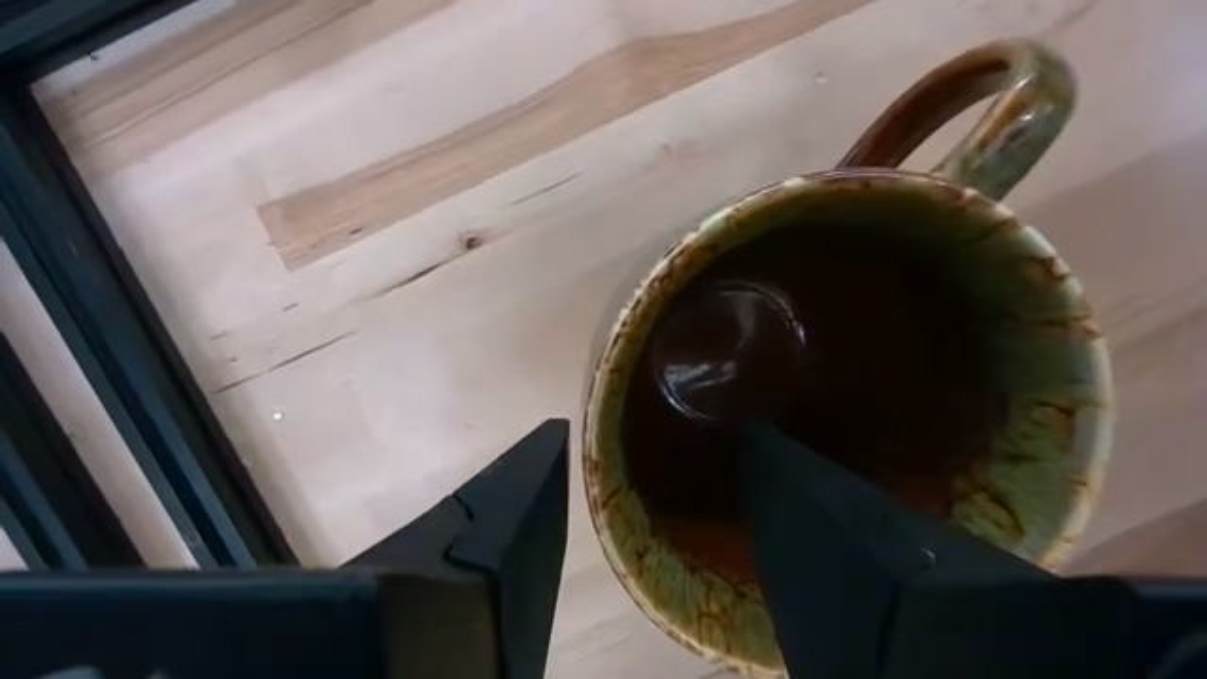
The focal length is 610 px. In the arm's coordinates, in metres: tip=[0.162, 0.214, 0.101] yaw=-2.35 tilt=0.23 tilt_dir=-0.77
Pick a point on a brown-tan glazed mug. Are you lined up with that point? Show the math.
Brown-tan glazed mug: pixel (1025, 493)
Spot straight below the gripper: (639, 367)
Gap right in the picture: about 0.074 m
Gap up in the picture: about -0.012 m
Picture right, in the arm's axes = (cos(yaw), sin(yaw)) = (cos(-2.35), sin(-2.35)) = (-0.703, -0.711)
Picture up, in the arm's axes = (-sin(yaw), cos(yaw)) = (0.711, -0.703)
Move = gap right * picture right + gap up * picture up = 0.074 * (-0.703, -0.711) + (-0.012) * (0.711, -0.703) = (-0.061, -0.044) m
Target = tip + move = (0.162, 0.214) + (-0.061, -0.044) = (0.101, 0.170) m
Distance to move = sqrt((-0.061)^2 + (-0.044)^2) = 0.075 m
Lined up (within 0.02 m)? 0.075 >= 0.02, so no
